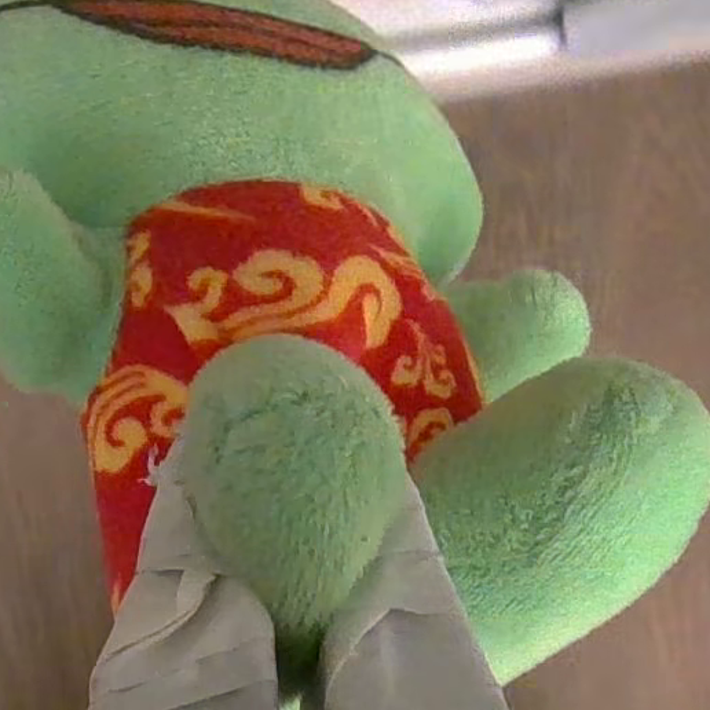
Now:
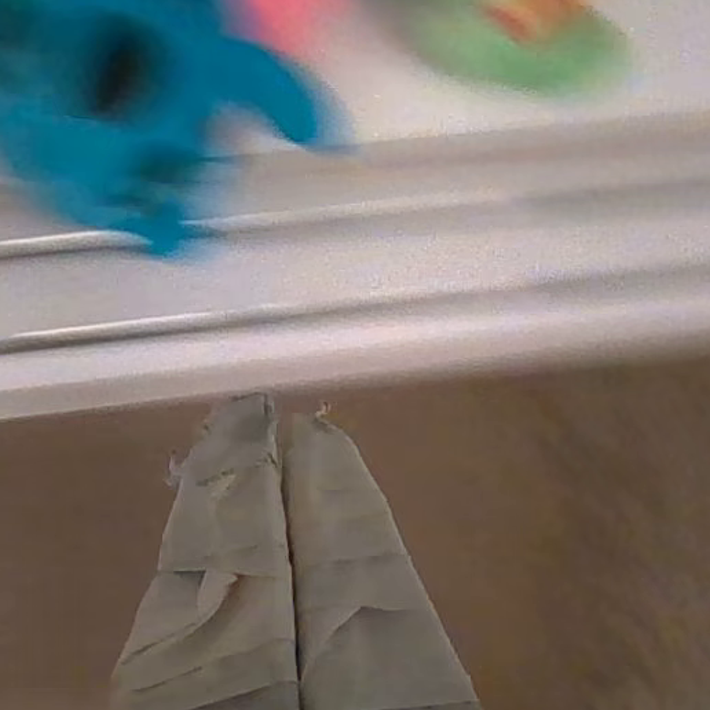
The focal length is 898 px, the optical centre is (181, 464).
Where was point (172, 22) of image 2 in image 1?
out of view
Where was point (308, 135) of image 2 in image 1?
out of view
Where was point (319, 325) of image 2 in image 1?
out of view
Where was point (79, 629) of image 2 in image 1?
out of view
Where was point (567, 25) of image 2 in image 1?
out of view
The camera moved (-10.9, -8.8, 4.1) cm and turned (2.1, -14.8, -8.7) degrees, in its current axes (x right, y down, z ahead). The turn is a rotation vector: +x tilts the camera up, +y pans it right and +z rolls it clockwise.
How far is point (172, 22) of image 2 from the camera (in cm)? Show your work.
Match in image 1: out of view, so can't triangulate
Depth ~ 33.6 cm
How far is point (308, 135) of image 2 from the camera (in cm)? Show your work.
Match in image 1: out of view, so can't triangulate
Depth ~ 40.4 cm
